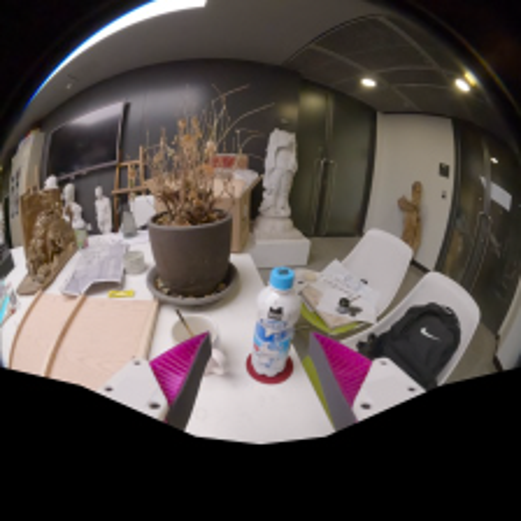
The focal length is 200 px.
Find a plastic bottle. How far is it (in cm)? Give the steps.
Position in the image: (277, 305)
Opposite edges: (258, 319), (293, 323)
Size in pixels = √((293 - 258)² + (323 - 319)²) = 35 px
Physical size ≈ 4.7 cm
Distance from the camera = focal length × physical size / size in pixels = 200 × 4.7 / 35 = 26.9 cm
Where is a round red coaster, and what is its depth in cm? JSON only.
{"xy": [289, 370], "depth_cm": 33.7}
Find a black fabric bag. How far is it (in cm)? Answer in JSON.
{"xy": [422, 343], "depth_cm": 48.4}
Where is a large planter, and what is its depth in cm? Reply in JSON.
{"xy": [191, 261], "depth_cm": 44.7}
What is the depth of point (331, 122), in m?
2.555
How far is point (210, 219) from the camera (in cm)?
50.4
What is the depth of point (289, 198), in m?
3.025
